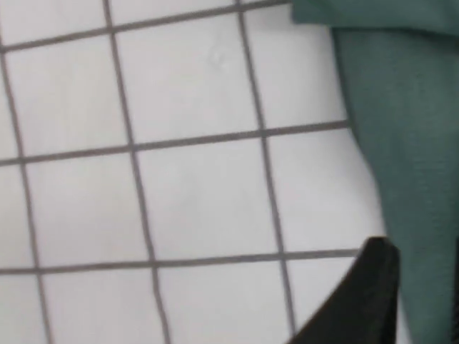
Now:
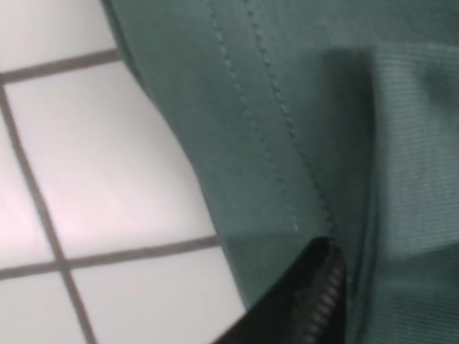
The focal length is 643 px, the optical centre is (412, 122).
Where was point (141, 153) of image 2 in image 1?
[344, 187]
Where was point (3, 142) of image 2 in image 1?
[260, 172]
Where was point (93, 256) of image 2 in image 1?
[303, 252]
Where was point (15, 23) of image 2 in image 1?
[282, 101]
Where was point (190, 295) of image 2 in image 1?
hidden
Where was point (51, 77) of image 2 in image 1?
[297, 135]
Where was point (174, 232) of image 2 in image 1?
[356, 241]
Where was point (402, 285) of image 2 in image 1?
out of view
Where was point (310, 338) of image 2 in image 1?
on the gripper
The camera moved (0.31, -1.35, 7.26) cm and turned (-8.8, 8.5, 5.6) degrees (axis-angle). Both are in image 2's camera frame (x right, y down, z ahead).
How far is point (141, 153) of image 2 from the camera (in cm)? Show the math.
Match in image 1: (344, 187)
Lens distortion: small
Corrected for the turn = (344, 187) rotated by (8.8, -8.5, -5.6) degrees = (248, 100)
Shift in x = 248 - 141 = 107 px
Pixels from centre = 248 - 412 = -164 px
Depth = (focal length * move right - pixels from centre * move ahead) / shift = (643 * 0.31 - (-164) * 7.26) / 107 = (199.33 - (-1190.64)) / 107 = 1389.97 / 107 = 13.0 cm
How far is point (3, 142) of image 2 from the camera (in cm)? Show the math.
Match in image 1: (260, 172)
Lens distortion: small
Corrected for the turn = (260, 172) rotated by (8.8, -8.5, -5.6) degrees = (156, 93)
Shift in x = 156 - 3 = 153 px
Pixels from centre = 156 - 412 = -256 px
Depth = (focal length * move right - pixels from centre * move ahead) / shift = (643 * 0.31 - (-256) * 7.26) / 153 = (199.33 - (-1858.56)) / 153 = 2057.89 / 153 = 13.5 cm
